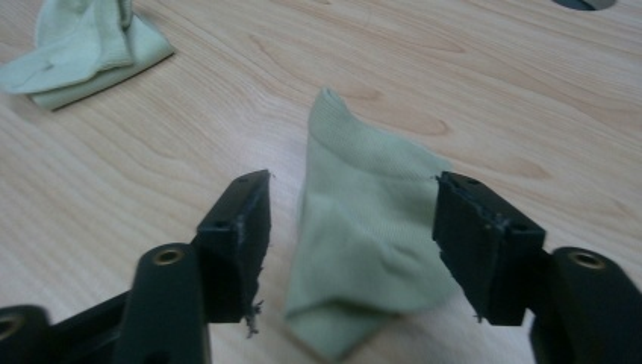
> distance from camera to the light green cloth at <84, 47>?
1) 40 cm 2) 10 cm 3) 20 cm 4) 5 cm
3
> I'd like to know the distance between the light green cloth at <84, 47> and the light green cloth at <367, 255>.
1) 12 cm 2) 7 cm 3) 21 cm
3
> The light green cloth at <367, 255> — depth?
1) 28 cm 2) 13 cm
2
